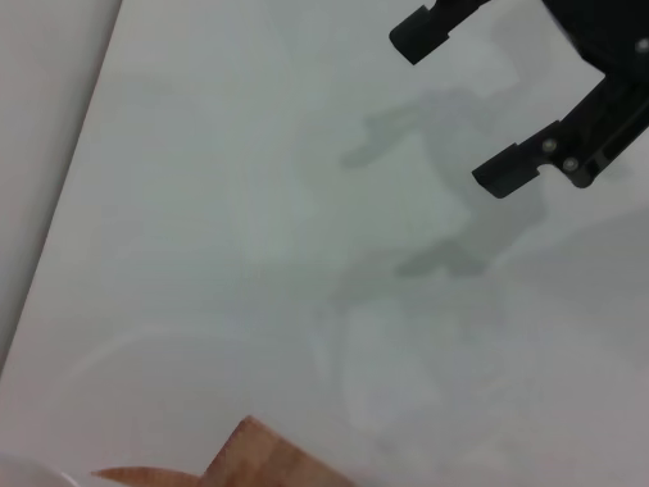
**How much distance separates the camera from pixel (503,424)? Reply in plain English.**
From where the picture was taken, pixel (503,424) is about 0.353 m away.

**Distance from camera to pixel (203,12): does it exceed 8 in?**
yes

